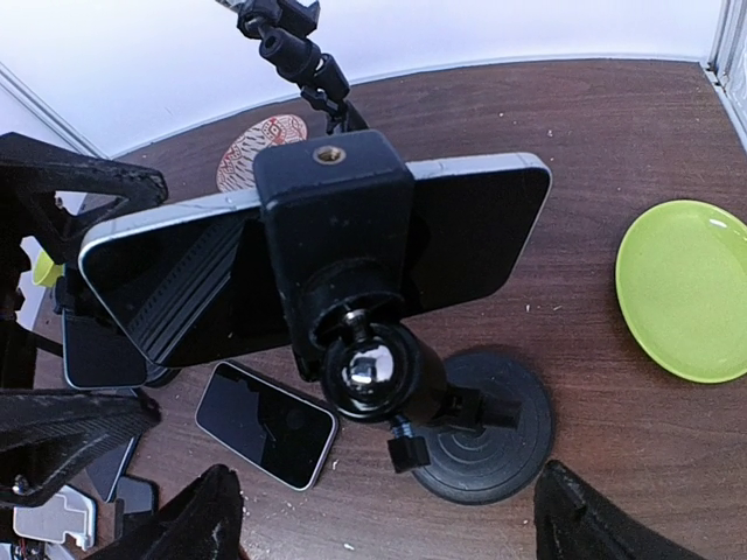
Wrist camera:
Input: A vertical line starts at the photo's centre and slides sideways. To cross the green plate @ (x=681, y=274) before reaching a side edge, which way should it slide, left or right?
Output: right
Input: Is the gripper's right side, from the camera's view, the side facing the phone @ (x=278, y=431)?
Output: no
